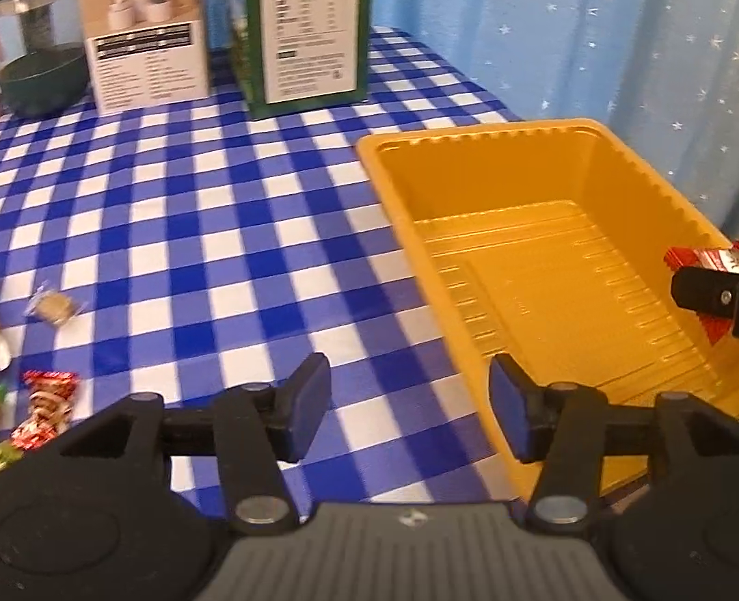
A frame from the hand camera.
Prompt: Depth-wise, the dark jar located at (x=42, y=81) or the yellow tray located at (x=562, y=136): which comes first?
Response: the yellow tray

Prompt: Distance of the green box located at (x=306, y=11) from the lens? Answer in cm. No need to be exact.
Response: 42 cm

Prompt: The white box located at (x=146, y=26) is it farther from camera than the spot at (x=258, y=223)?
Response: yes

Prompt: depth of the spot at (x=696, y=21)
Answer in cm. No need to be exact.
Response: 69 cm

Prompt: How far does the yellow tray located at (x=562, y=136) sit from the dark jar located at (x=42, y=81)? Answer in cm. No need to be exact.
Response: 55 cm

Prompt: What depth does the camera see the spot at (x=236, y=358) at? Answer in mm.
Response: 292 mm

